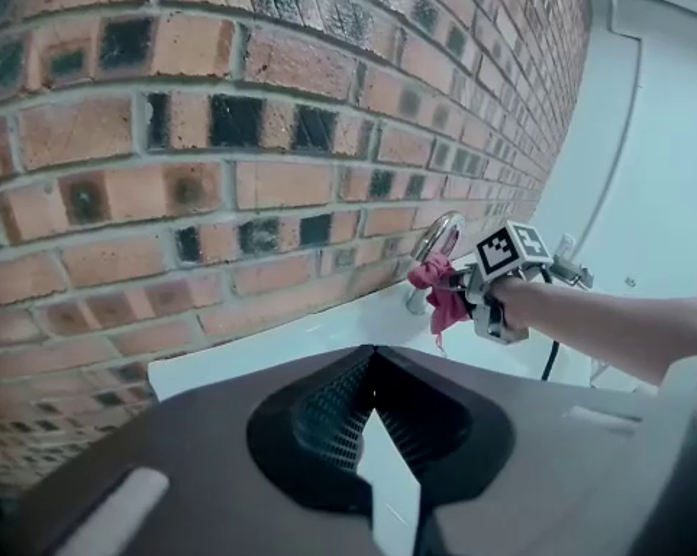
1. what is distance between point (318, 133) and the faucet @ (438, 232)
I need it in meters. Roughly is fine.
0.20 m
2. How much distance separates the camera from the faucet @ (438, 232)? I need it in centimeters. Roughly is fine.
28 cm
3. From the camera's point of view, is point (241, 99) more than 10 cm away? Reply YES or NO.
YES
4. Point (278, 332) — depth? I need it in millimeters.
344 mm
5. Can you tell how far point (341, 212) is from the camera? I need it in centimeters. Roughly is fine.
28 cm
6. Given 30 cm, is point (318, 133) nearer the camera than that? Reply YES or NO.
YES
